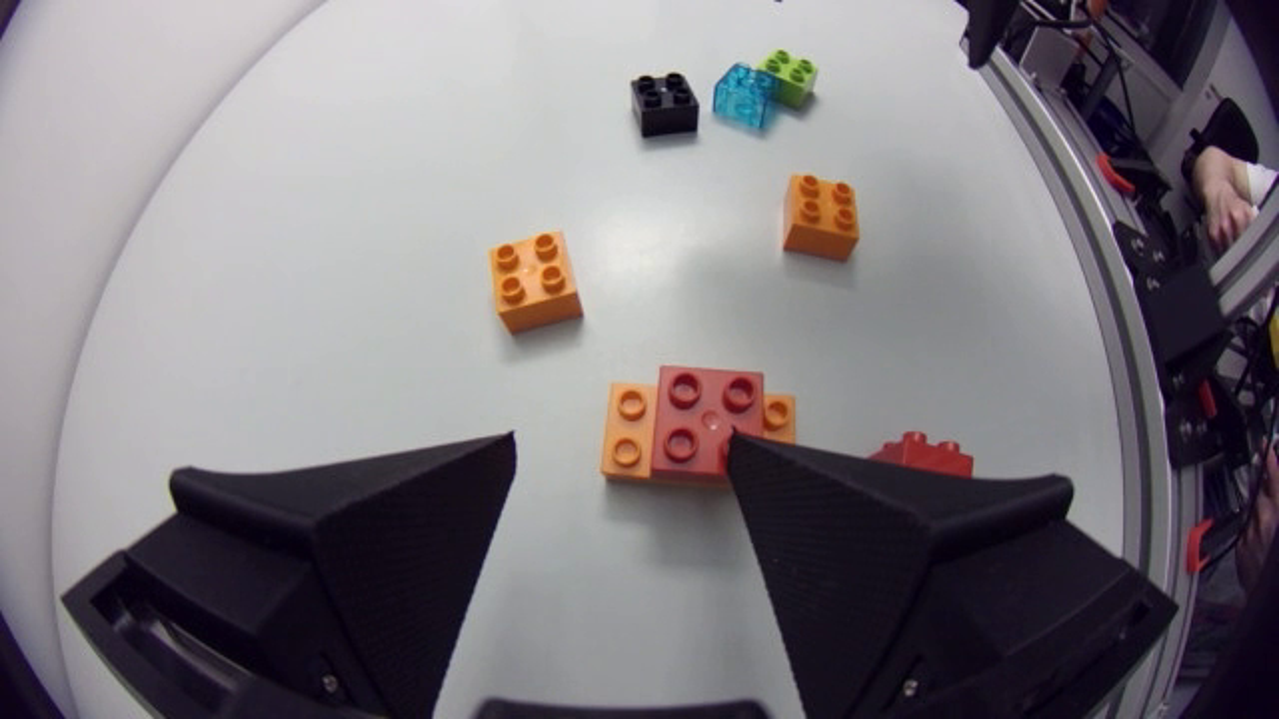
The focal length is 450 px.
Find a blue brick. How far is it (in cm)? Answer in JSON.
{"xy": [748, 86], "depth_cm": 22.2}
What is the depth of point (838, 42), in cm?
28.2
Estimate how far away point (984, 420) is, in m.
0.149
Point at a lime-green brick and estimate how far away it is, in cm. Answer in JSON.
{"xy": [792, 68], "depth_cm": 22.4}
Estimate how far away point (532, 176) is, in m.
0.222
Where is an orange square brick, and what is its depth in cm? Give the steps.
Location: (632, 410)
Endpoints: (624, 479), (631, 383)
Apparent size = √((631 − 624)² + (479 − 383)²) = 96 px
Actual size ≈ 3.1 cm
Distance from the camera = focal length × actual size ÷ apparent size = 450 × 3.1 ÷ 96 = 14.5 cm
